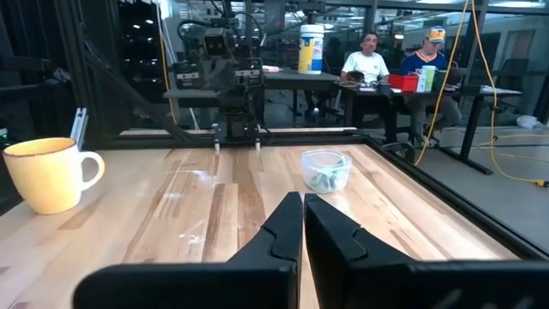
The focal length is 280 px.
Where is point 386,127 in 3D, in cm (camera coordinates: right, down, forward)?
(113.2, -30.0, 292.5)

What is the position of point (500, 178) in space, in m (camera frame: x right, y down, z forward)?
(2.084, 0.209, 2.589)

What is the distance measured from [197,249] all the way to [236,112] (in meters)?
0.436

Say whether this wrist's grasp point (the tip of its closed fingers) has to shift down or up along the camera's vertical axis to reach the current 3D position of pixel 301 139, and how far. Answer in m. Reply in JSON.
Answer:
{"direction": "up", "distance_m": 0.066}

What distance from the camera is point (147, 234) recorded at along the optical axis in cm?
39.2

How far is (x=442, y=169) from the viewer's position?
9.043 ft

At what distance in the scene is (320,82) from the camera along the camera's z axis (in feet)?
3.912

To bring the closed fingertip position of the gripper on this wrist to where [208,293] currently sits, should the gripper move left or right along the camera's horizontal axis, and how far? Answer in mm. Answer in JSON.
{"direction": "left", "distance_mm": 20}

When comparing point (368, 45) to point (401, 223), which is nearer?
point (401, 223)

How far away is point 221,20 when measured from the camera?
59.3cm

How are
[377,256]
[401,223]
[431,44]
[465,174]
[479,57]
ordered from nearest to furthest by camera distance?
[377,256], [401,223], [431,44], [465,174], [479,57]

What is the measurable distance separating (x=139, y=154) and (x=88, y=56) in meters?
0.245

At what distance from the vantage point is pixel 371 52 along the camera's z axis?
8.898 feet

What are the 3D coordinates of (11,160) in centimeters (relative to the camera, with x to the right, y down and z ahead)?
(-37.6, 0.7, 38.6)

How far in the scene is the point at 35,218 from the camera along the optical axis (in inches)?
16.67

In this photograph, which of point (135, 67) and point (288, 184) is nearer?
point (288, 184)

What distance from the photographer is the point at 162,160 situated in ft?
2.141

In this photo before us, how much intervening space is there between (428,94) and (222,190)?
2432 mm

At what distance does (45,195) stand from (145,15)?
3391 mm

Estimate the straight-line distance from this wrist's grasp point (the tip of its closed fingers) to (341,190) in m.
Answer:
0.439

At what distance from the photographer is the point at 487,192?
231.0cm

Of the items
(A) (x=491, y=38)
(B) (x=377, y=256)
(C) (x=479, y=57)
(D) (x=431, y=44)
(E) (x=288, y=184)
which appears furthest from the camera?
(A) (x=491, y=38)

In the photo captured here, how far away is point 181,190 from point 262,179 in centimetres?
15.9

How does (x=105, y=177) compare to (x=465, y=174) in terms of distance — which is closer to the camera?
(x=105, y=177)

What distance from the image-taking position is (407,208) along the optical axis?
1.565 feet

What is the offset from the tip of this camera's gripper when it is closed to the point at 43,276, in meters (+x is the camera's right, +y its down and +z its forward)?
(-0.282, 0.120, 0.207)

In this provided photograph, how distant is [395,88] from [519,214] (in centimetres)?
134.2
